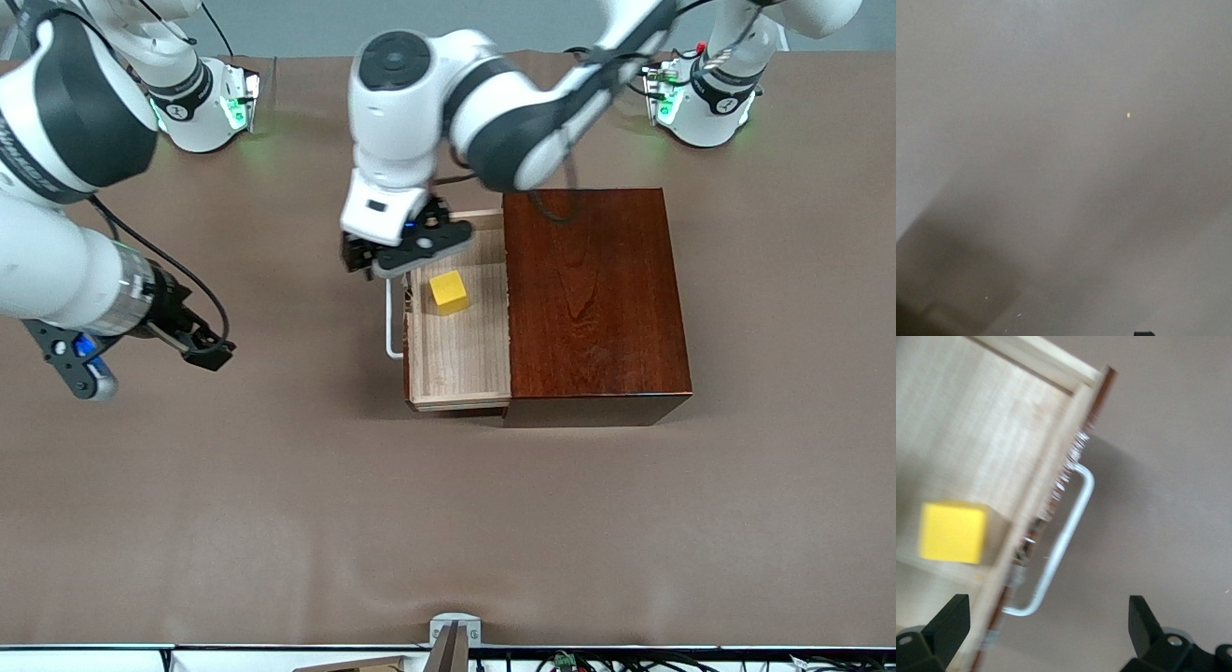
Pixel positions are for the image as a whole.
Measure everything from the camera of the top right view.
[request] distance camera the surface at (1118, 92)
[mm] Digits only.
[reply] 497
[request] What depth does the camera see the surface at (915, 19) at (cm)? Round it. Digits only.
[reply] 45
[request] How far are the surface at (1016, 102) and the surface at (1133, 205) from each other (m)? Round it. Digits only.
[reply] 0.21
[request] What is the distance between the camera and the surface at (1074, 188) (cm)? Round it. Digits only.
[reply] 52
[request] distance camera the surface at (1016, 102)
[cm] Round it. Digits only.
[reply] 48
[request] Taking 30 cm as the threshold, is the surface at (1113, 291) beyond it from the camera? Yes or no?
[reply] yes
